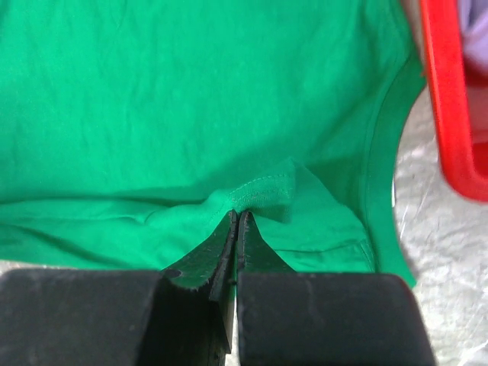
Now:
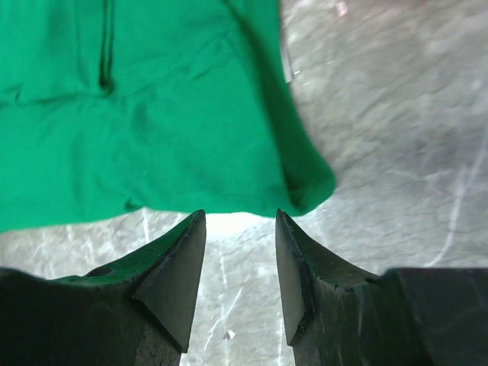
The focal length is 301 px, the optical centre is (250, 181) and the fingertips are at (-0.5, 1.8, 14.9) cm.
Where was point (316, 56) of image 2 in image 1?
[416, 191]
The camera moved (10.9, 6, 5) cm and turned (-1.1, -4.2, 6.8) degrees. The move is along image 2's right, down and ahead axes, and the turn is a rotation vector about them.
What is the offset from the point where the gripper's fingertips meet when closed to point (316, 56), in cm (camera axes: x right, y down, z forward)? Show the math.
Match in image 1: (416, 191)
Lens distortion: small
With the camera's turn undone = (416, 191) rotated by (1.1, 4.2, -6.8) degrees = (446, 164)
Parallax in x = 446 - 316 = 130 px
Pixels from centre = 446 - 250 = 196 px
Depth = (focal length × move right - pixels from centre × move ahead) / parallax = (301 × 10.9 - 196 × 5) / 130 = (3280.9 - 980) / 130 = 2300.9 / 130 = 17.7 cm
Right of the camera = (x - centre x) × depth / focal length = (316 - 250) × 17.7 / 301 = 3.9 cm
Down from the camera = (y - centre y) × depth / focal length = (56 - 181) × 17.7 / 301 = -7.4 cm
From the fingertips = (right, down, depth) - fingertips = (3.9, -7.4, 17.7) - (-0.5, 1.8, 14.9) = (4.4, -9.2, 2.8) cm
Between the fingers? no
